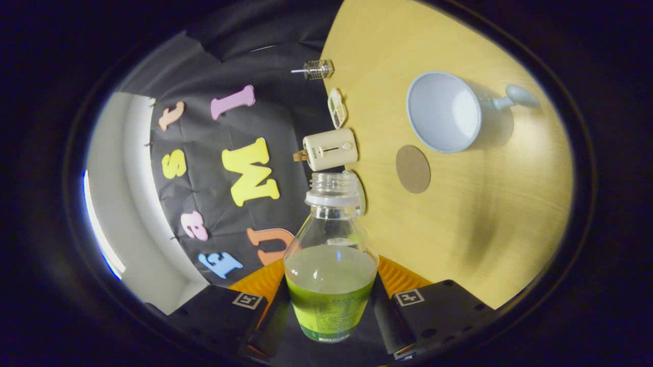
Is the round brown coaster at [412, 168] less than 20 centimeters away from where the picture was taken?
Nope
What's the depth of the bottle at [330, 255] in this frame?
8.6 centimeters
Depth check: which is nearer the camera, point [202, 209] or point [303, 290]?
Point [303, 290]
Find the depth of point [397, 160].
37.3 centimeters
